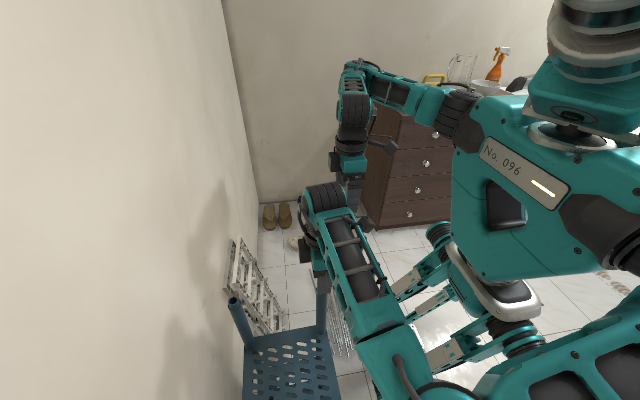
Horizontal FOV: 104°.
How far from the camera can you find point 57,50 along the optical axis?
0.798ft

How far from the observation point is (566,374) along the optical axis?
213 mm

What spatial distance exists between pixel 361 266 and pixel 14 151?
13.17 inches

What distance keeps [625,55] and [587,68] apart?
26mm

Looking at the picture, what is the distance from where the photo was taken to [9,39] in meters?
0.20

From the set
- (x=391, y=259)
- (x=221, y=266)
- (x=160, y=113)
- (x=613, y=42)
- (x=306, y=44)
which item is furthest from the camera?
(x=391, y=259)

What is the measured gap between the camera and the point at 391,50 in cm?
140.0

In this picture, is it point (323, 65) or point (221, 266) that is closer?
point (221, 266)

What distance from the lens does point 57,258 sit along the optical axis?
22.2 centimetres

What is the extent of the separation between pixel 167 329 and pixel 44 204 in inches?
10.74

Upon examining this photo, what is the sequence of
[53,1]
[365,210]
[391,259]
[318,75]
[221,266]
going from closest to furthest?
[53,1] < [221,266] < [318,75] < [391,259] < [365,210]

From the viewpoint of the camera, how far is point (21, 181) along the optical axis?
0.20 m

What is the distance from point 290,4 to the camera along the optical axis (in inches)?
47.19

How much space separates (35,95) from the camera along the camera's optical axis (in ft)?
0.71

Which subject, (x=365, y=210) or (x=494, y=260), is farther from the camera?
(x=365, y=210)

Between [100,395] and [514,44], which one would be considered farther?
[514,44]

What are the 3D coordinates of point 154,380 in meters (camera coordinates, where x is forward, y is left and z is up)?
(0.349, 0.232, -0.253)

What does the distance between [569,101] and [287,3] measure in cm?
130.8

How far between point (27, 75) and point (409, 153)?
133.6cm

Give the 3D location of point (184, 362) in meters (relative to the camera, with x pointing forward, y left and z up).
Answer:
(0.444, 0.242, -0.290)

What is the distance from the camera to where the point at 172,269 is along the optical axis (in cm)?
43.3

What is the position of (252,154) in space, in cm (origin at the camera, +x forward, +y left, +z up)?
(165.5, 44.9, 30.2)

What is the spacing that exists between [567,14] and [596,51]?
1.90 inches
